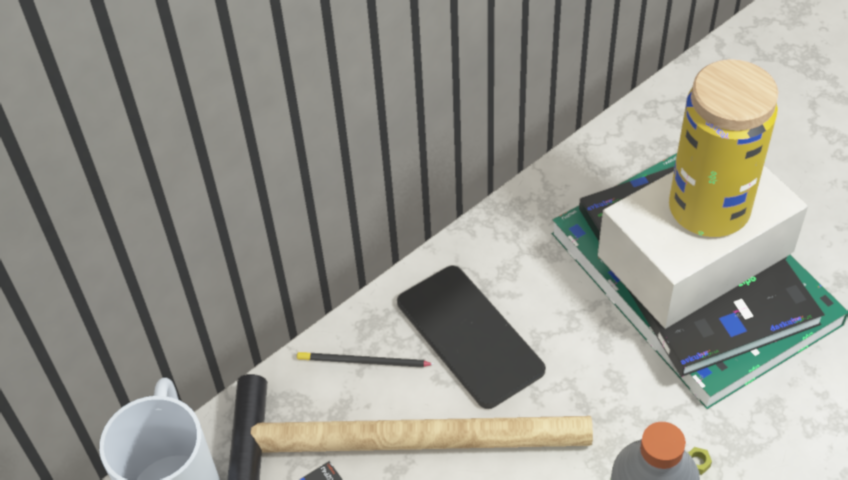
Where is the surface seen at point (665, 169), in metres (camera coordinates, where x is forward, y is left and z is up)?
(1.220, -0.228, 0.067)

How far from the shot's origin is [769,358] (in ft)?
3.636

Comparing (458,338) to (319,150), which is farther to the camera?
(319,150)

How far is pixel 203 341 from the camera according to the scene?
1.349 m

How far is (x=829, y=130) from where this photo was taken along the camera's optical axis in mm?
1292

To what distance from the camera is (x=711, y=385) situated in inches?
43.08

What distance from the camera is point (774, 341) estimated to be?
3.665 ft

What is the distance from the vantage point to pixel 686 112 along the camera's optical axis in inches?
39.57

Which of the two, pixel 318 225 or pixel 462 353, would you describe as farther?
pixel 318 225

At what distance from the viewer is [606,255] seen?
1145mm

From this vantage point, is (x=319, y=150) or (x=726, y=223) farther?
(x=319, y=150)

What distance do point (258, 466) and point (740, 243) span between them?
0.443 meters

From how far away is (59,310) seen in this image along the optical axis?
1.160 m

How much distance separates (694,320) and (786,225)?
0.113m

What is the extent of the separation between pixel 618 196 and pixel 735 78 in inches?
9.20

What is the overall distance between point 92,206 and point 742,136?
0.545 meters

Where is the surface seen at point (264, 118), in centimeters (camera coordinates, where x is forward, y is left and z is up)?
(119.8, 14.8, 11.3)

